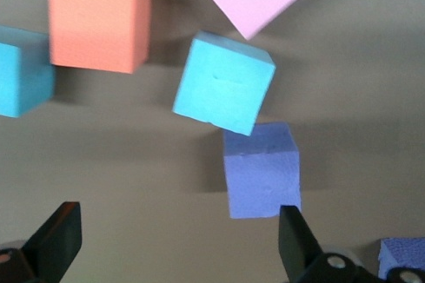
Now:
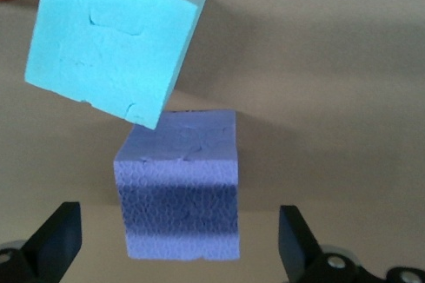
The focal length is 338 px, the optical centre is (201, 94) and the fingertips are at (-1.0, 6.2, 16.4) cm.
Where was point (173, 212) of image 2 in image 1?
[260, 186]
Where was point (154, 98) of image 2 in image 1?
[249, 117]
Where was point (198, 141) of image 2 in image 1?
[270, 141]
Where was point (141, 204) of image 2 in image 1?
[240, 182]
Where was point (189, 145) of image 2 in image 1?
[266, 144]
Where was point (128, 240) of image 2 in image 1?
[231, 205]
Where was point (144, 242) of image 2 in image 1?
[241, 207]
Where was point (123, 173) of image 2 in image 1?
[231, 163]
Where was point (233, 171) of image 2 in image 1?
[296, 157]
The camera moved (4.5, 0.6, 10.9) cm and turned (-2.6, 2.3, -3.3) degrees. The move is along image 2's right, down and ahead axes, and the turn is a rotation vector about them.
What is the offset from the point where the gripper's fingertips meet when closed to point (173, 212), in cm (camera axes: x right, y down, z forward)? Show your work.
In image 1: (260, 186)
Lens distortion: small
With the camera's turn undone = (260, 186) rotated by (2.6, -2.3, 3.3) degrees = (241, 172)
Shift in x = 241 - 173 = 68 px
Pixels from centre = 241 - 201 = 40 px
Depth = (focal length · move right - pixels from centre · move ahead) / shift = (338 · 4.5 - 40 · 10.9) / 68 = (1521 - 436) / 68 = 1085 / 68 = 16.0 cm
Right of the camera = (x - centre x) · depth / focal length = (173 - 201) · 16.0 / 338 = -1.3 cm
Down from the camera = (y - centre y) · depth / focal length = (212 - 94) · 16.0 / 338 = 5.6 cm
Offset = (right, down, depth) - fingertips = (-1.3, 5.6, 16.0) - (-1.0, 6.2, 16.4) = (-0.3, -0.6, -0.4) cm
If I closed now, would that point be between the fingertips? yes
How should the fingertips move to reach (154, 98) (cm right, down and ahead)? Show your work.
In image 1: (249, 117)
Lens distortion: small
With the camera's turn undone = (249, 117) rotated by (2.6, -2.3, 3.3) degrees = (234, 104)
Shift in x = 234 - 154 = 80 px
Pixels from centre = 234 - 201 = 33 px
Depth = (focal length · move right - pixels from centre · move ahead) / shift = (338 · 4.5 - 33 · 10.9) / 80 = (1521 - 359.7) / 80 = 1161.3 / 80 = 14.5 cm
Right of the camera = (x - centre x) · depth / focal length = (154 - 201) · 14.5 / 338 = -2.0 cm
Down from the camera = (y - centre y) · depth / focal length = (98 - 94) · 14.5 / 338 = 0.2 cm
Offset = (right, down, depth) - fingertips = (-2.0, 0.2, 14.5) - (-1.0, 6.2, 16.4) = (-1.0, -6.0, -1.9) cm
If I closed now, would that point be between the fingertips? no
